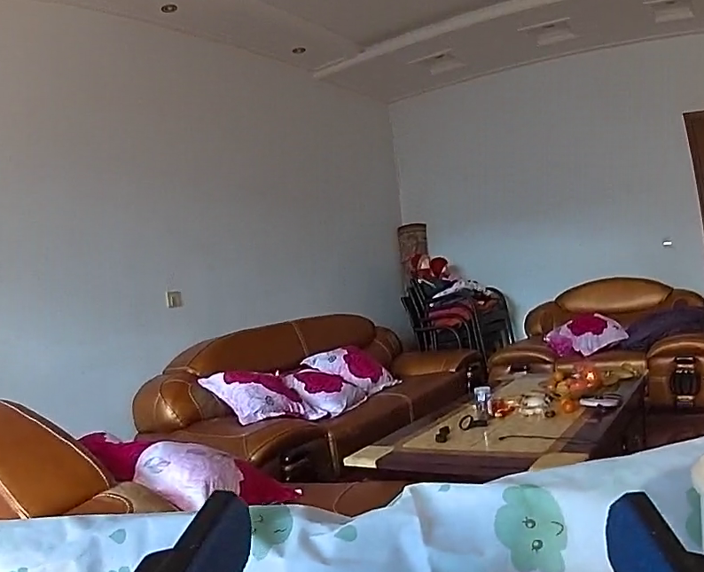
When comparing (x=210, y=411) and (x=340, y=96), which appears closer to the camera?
(x=210, y=411)

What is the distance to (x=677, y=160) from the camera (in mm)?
3674

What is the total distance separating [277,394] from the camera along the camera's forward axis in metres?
2.502

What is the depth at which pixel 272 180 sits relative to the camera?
147.48 inches

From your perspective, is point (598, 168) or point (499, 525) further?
point (598, 168)

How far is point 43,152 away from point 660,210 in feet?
13.742

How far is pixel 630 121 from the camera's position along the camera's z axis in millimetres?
3872

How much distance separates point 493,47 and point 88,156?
3082 millimetres

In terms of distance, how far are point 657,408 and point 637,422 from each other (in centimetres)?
108.8

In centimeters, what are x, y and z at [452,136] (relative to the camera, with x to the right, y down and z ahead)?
(87.0, -136.0, 472.1)

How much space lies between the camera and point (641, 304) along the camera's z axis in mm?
3485

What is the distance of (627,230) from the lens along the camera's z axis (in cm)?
389.9

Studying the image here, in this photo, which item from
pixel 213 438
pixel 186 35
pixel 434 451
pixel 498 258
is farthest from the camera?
pixel 498 258

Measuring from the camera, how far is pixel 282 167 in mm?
3855

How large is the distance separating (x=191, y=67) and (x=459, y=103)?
2.451 m

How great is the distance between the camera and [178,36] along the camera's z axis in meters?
3.198

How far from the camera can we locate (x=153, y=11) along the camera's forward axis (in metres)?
2.920

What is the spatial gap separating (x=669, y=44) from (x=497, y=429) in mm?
3783

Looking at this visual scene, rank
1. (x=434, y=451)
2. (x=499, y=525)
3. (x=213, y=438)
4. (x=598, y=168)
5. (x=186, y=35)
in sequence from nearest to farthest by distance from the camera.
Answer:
(x=499, y=525) → (x=434, y=451) → (x=213, y=438) → (x=186, y=35) → (x=598, y=168)

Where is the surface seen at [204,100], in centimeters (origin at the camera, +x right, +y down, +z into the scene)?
(-98.3, -121.9, 334.5)

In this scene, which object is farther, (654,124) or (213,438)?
(654,124)

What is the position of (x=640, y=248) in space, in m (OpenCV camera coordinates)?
(2.236, -0.341, 3.843)

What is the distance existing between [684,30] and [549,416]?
366.8 cm
